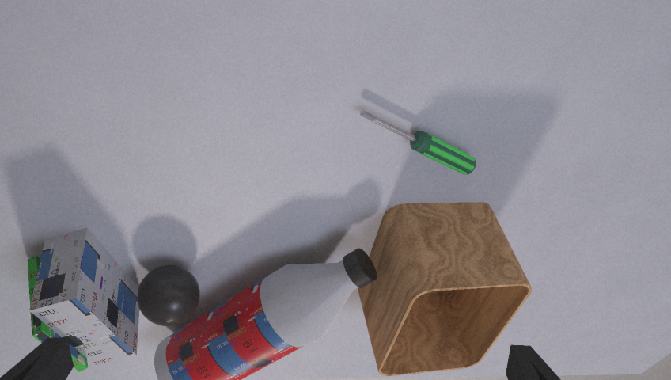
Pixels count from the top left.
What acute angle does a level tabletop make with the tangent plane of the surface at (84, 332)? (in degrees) 0
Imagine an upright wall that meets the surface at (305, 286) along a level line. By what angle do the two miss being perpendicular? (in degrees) 77
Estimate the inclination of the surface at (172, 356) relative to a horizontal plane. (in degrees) 78
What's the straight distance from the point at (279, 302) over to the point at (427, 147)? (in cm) 17.2
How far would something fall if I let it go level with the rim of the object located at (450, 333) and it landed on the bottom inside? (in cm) 8.2
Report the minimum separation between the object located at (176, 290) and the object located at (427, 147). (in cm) 19.4
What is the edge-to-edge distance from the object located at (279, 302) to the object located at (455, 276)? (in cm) 0.7
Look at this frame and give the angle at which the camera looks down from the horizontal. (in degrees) 42
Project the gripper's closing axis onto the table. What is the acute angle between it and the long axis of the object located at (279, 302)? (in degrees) 37
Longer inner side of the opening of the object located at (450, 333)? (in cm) 13.1
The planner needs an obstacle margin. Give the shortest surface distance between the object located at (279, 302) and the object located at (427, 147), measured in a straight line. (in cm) 9.8
